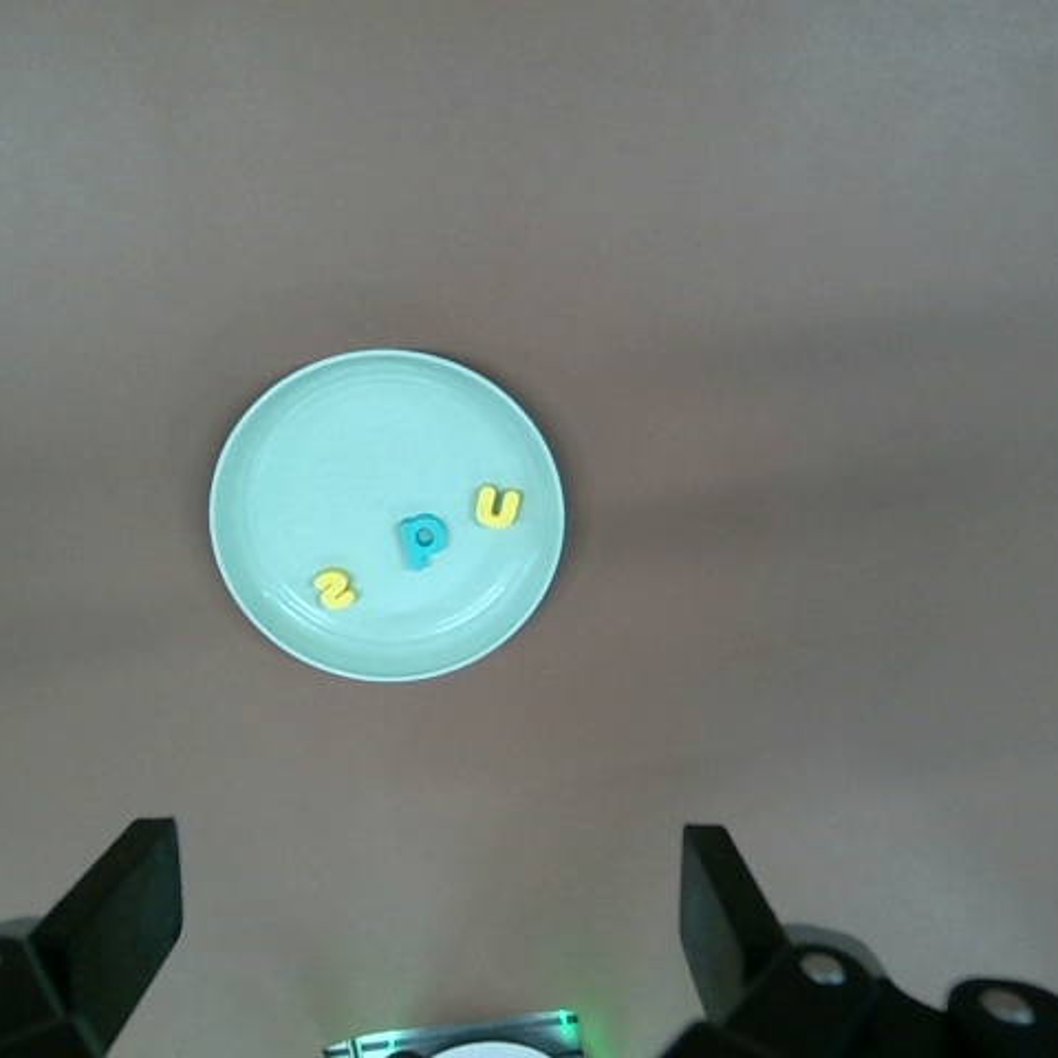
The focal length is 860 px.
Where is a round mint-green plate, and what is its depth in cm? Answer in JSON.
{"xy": [369, 552], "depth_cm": 50.7}
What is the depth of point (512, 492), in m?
0.494
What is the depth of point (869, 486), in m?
0.517
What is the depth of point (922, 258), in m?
0.472
